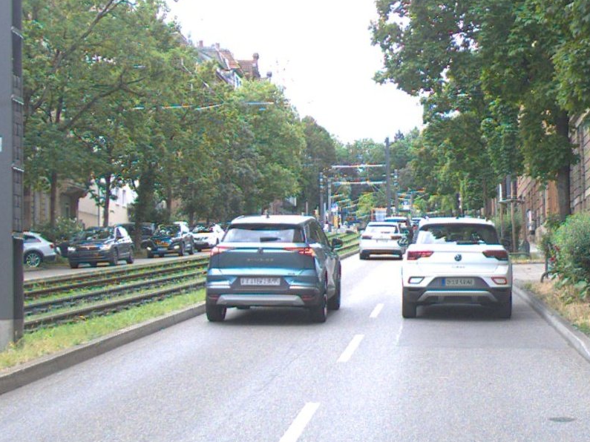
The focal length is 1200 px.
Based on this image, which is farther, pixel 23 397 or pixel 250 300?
pixel 250 300

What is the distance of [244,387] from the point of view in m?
11.4

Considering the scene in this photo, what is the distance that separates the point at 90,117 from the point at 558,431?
49.9 metres

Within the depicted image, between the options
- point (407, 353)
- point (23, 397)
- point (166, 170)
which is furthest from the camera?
point (166, 170)

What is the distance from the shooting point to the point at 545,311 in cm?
1931

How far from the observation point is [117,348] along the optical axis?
14.7 m

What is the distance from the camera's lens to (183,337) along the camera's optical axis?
16464 millimetres

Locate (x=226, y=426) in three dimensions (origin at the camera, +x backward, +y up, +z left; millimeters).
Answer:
(-9426, -1510, 516)

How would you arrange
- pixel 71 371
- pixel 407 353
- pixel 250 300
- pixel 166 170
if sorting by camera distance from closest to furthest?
pixel 71 371 < pixel 407 353 < pixel 250 300 < pixel 166 170

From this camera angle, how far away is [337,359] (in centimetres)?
1374

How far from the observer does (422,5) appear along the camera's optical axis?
23.4 meters

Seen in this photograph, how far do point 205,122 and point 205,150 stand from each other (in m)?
3.10

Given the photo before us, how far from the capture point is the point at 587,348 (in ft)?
44.8

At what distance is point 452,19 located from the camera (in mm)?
23873

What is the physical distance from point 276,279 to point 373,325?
1865mm

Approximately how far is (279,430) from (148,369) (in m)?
4.19

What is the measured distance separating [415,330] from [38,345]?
5.23m

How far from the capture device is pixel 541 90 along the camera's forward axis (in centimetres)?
2120

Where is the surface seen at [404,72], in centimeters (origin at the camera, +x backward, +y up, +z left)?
(-2372, 282, -216)

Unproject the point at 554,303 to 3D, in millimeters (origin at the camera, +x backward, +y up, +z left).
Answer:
(-18843, -1269, -4135)

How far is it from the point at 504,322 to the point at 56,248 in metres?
40.2

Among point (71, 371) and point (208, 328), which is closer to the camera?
point (71, 371)

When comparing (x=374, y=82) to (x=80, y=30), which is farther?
(x=80, y=30)
